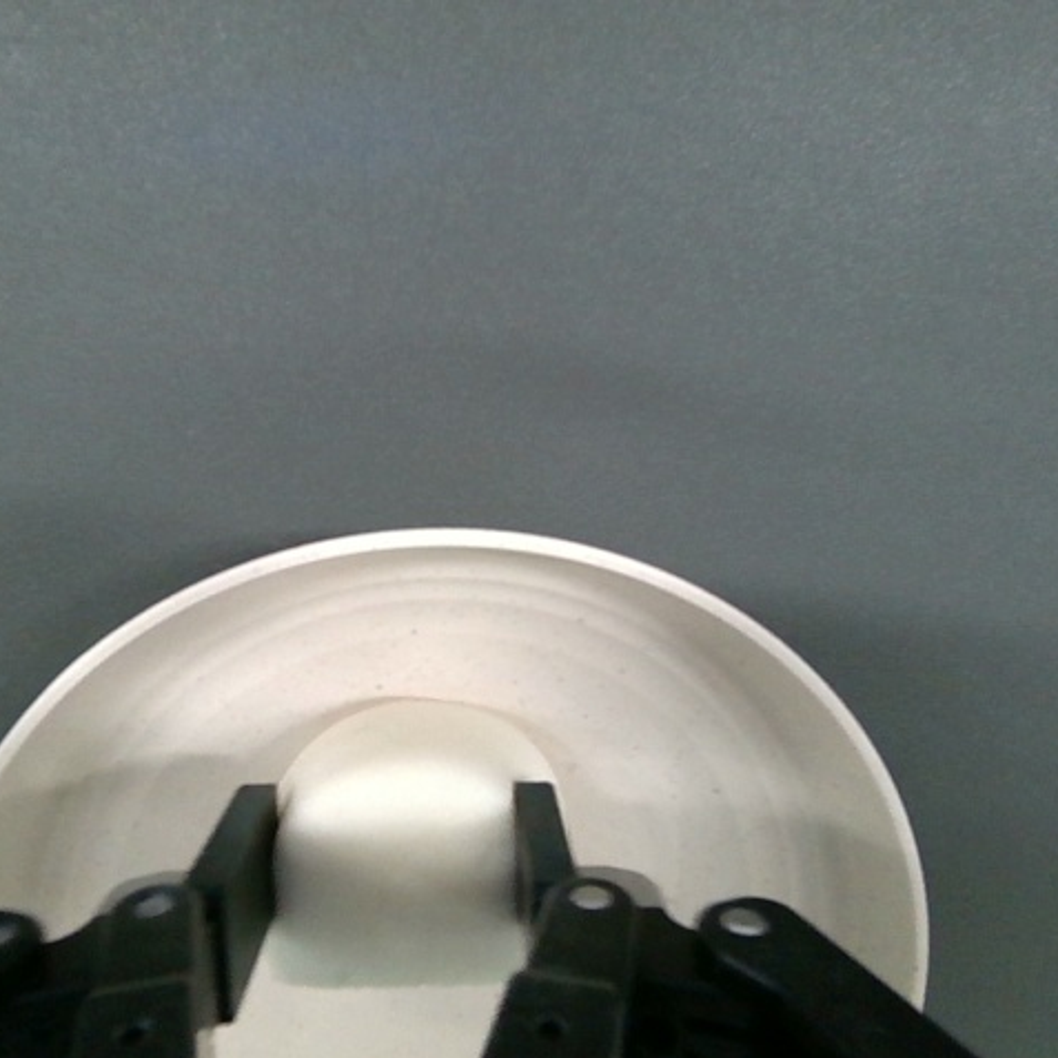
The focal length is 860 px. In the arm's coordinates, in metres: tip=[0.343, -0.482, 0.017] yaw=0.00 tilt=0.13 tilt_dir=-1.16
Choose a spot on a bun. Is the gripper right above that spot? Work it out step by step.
Bun: at (393, 810)
Where the gripper would land: (398, 866)
Gap right in the image ≈ 0.000 m
Gap up in the image ≈ 0.020 m
Image right, in the arm's axes = (cos(yaw), sin(yaw)) = (cos(0.00), sin(0.00)) = (1.000, 0.000)
Image up, in the arm's axes = (-sin(yaw), cos(yaw)) = (0.000, 1.000)
Move = gap right × image right + gap up × image up = 0.000 × (1.000, 0.000) + 0.020 × (0.000, 1.000) = (0.000, 0.020) m
Target = tip + move = (0.343, -0.482) + (0.000, 0.020) = (0.343, -0.462) m
Distance to move = √(0.000² + 0.020²) = 0.02000 m
Lined up (within 0.02 m)? 0.02000 ≥ 0.02, so no
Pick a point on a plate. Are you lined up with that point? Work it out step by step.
Plate: at (713, 688)
Where the gripper would land: (398, 866)
Gap right in the image ≈ 0.064 m
Gap up in the image ≈ 0.029 m
Image right, in the arm's axes = (cos(yaw), sin(yaw)) = (cos(0.00), sin(0.00)) = (1.000, 0.000)
Image up, in the arm's axes = (-sin(yaw), cos(yaw)) = (0.000, 1.000)
Move = gap right × image right + gap up × image up = 0.064 × (1.000, 0.000) + 0.029 × (0.000, 1.000) = (0.064, 0.029) m
Target = tip + move = (0.343, -0.482) + (0.064, 0.029) = (0.407, -0.453) m
Distance to move = √(0.064² + 0.029²) = 0.070 m
Lined up (within 0.02 m)? 0.070 ≥ 0.02, so no
